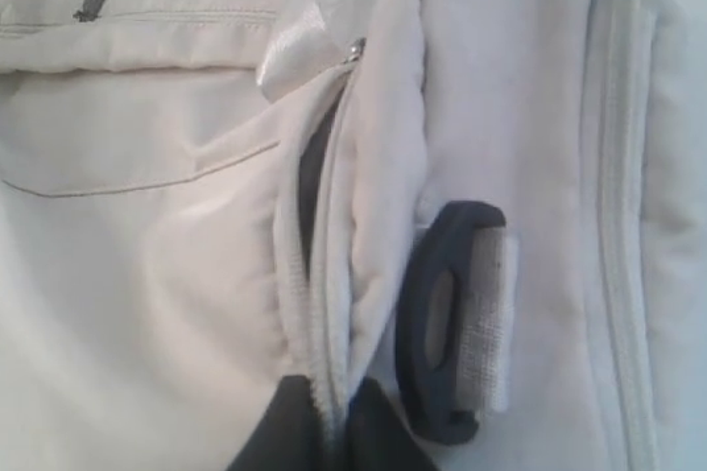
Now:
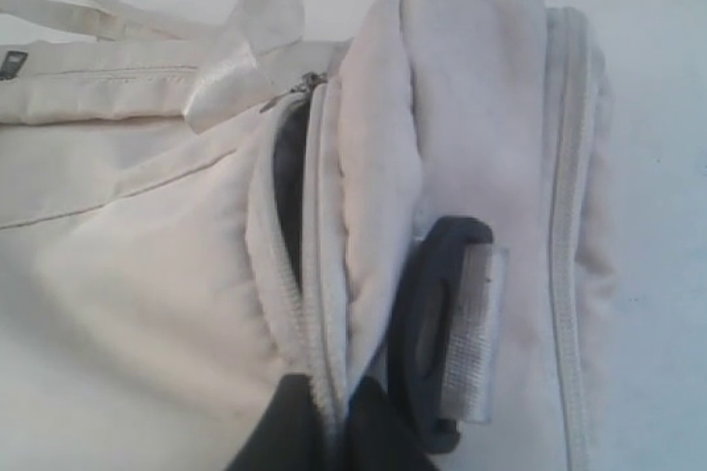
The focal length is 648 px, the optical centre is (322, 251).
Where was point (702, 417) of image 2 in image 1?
out of view
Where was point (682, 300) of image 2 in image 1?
out of view
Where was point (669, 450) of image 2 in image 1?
out of view
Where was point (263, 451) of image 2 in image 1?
on the gripper
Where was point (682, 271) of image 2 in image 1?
out of view
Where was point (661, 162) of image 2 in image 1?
out of view
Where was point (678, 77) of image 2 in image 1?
out of view
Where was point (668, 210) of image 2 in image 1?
out of view
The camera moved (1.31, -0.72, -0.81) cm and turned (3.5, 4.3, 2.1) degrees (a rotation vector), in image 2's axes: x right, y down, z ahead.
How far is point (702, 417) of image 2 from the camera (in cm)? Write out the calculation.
Same point in image 1: out of view, so can't triangulate
Estimated depth ≈ 30.8 cm
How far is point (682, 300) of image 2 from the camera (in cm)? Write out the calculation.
Same point in image 1: out of view, so can't triangulate
Estimated depth ≈ 33.2 cm
